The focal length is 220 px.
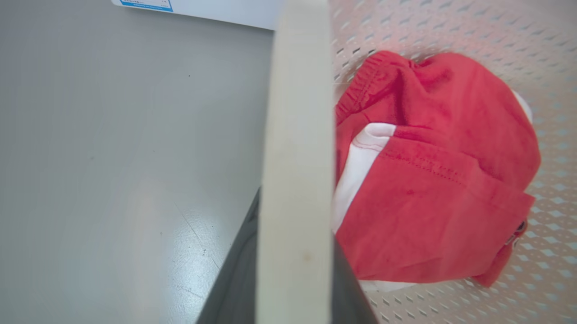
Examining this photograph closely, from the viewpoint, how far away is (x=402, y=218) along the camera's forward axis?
0.15 meters

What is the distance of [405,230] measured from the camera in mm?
147

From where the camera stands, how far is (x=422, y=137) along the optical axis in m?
0.15

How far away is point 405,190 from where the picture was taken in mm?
146

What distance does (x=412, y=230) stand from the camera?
147 mm
